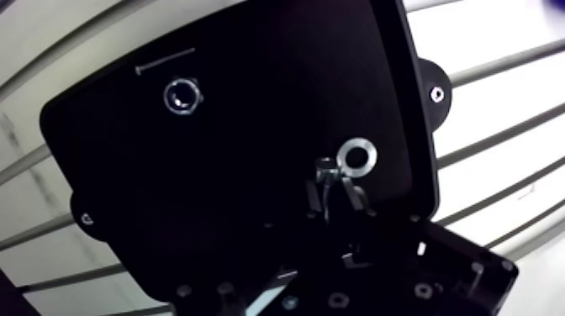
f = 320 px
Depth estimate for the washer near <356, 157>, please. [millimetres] Roughly 172 millimetres from the viewpoint.
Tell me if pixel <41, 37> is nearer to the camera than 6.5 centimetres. nope
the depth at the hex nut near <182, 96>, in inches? Approximately 5.9 inches.
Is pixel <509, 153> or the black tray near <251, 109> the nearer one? Closer: the black tray near <251, 109>
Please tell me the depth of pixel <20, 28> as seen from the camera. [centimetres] It's roughly 13.8 centimetres from the lens.
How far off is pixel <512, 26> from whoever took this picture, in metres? 0.149 metres or so.
